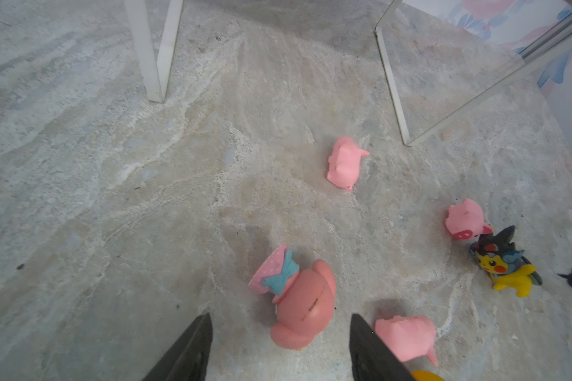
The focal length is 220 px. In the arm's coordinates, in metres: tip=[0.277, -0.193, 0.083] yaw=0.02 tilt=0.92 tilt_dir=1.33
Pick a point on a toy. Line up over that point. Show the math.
Toy: pixel (344, 160)
Spot straight below the gripper: (248, 313)
Offset right in the image ≈ 0.076 m
Offset up in the image ≈ 0.117 m
Image right, in the arm's axes = (cos(yaw), sin(yaw)) = (cos(0.02), sin(0.02)) = (1.000, 0.020)
Image up, in the arm's axes = (-sin(yaw), cos(yaw)) = (-0.020, 1.000)
Move = offset right × image right + offset up × image up = 0.076 × (1.000, 0.020) + 0.117 × (-0.020, 1.000) = (0.074, 0.119) m
New position = tip + move = (0.277, -0.193) + (0.074, 0.119) = (0.351, -0.074) m
Distance to move = √(0.074² + 0.119²) = 0.140 m
Lined up before the move (within 0.02 m)? 0.140 ≥ 0.02, so no
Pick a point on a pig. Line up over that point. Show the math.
Pig: pixel (465, 224)
Spot straight below the gripper: (248, 313)
Offset right in the image ≈ 0.218 m
Offset up in the image ≈ 0.075 m
Image right, in the arm's axes = (cos(yaw), sin(yaw)) = (cos(0.02), sin(0.02)) = (1.000, 0.020)
Image up, in the arm's axes = (-sin(yaw), cos(yaw)) = (-0.020, 1.000)
Move = offset right × image right + offset up × image up = 0.218 × (1.000, 0.020) + 0.075 × (-0.020, 1.000) = (0.216, 0.079) m
New position = tip + move = (0.277, -0.193) + (0.216, 0.079) = (0.493, -0.114) m
Distance to move = √(0.216² + 0.079²) = 0.230 m
Lined up before the move (within 0.02 m)? 0.230 ≥ 0.02, so no
